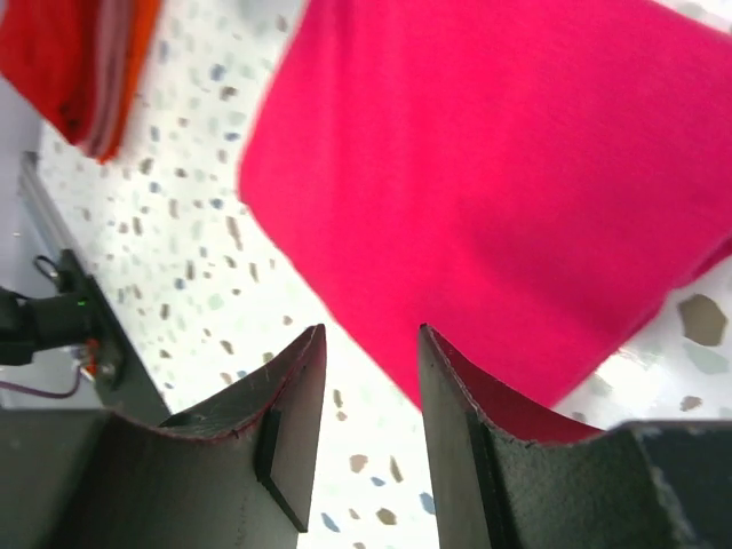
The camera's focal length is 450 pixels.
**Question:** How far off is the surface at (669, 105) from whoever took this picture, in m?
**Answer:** It's 0.17 m away.

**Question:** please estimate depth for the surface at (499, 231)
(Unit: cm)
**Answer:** Roughly 21 cm.

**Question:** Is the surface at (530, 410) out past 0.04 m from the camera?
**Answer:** Yes

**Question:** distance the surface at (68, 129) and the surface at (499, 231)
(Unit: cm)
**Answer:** It comes to 45 cm.

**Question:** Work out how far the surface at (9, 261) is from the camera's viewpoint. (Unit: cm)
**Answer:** The depth is 76 cm.

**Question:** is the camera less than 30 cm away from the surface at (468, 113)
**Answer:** Yes

